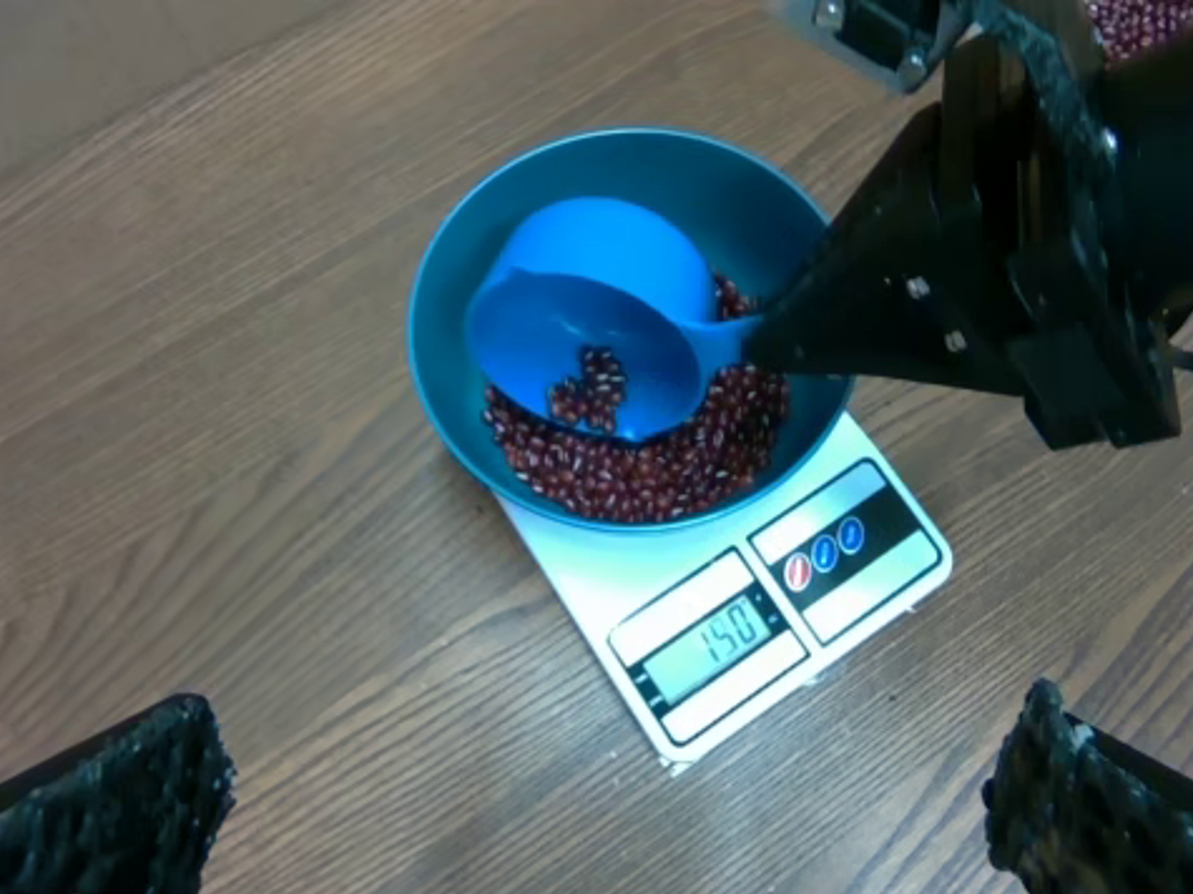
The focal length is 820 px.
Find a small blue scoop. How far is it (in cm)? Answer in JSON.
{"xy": [601, 280], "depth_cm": 24.9}
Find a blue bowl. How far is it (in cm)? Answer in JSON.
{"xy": [729, 199], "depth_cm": 34.2}
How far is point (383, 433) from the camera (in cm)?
39.8
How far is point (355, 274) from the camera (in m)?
0.432
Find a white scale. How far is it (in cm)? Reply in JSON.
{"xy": [717, 606], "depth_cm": 34.4}
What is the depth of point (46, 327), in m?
0.427
